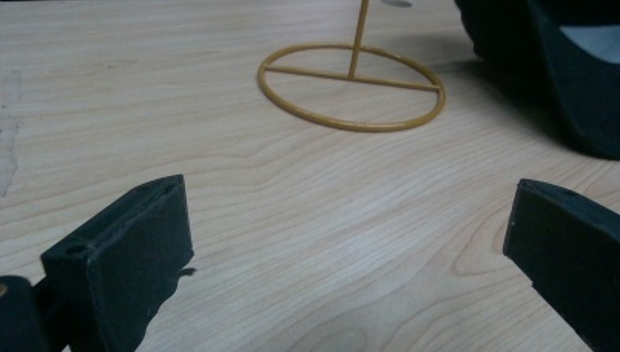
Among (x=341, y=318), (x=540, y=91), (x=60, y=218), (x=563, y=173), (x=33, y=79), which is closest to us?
(x=341, y=318)

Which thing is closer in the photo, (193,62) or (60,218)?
(60,218)

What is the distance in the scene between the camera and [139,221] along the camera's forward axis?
2.73 inches

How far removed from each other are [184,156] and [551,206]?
0.589ft

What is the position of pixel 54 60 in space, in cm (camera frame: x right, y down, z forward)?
(-21.0, -9.4, 27.8)

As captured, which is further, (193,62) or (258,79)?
(193,62)

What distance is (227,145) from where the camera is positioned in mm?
209

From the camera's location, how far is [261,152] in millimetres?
208

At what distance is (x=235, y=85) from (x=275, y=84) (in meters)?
0.032

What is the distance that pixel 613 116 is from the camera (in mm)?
235

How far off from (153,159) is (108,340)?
149 mm

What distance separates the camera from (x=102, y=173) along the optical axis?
18.3 cm

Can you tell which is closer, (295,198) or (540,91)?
(295,198)

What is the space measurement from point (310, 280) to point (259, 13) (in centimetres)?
38.1

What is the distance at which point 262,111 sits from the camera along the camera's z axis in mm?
243

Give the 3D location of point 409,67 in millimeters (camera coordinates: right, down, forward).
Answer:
(97, -106, 326)

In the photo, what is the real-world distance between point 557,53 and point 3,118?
0.371 meters

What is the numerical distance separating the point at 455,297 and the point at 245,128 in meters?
0.159

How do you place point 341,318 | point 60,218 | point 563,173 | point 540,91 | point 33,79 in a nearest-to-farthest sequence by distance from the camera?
point 341,318
point 60,218
point 563,173
point 33,79
point 540,91

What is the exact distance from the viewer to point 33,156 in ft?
0.617

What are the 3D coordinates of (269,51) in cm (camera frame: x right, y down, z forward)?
(-4.0, -12.2, 33.1)

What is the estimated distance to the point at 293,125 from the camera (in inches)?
9.16

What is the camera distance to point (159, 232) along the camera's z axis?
0.076 m
